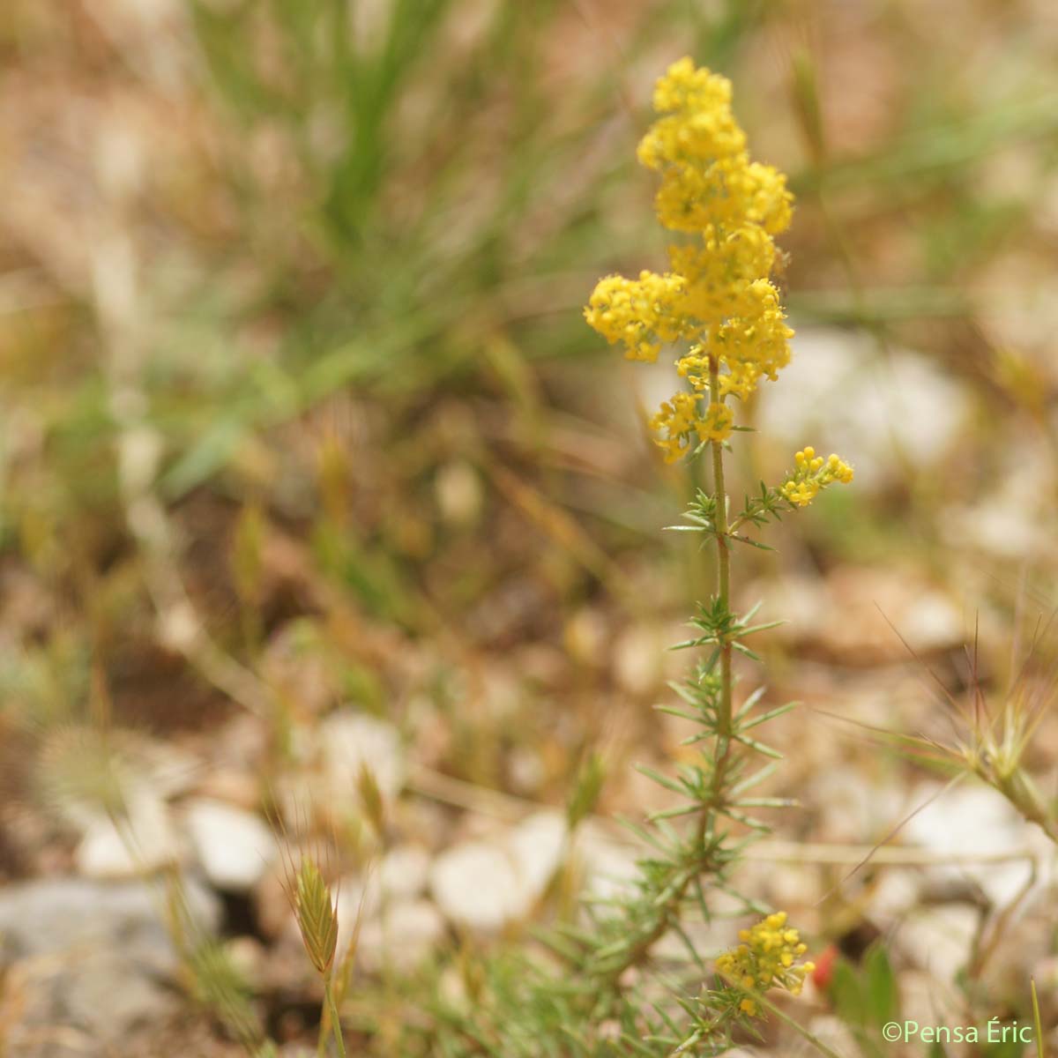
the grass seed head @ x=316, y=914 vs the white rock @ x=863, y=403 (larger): The white rock
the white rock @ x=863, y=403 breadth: 4.1 cm
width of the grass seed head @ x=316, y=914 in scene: 0.6 cm
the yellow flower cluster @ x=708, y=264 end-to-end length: 5.3 cm
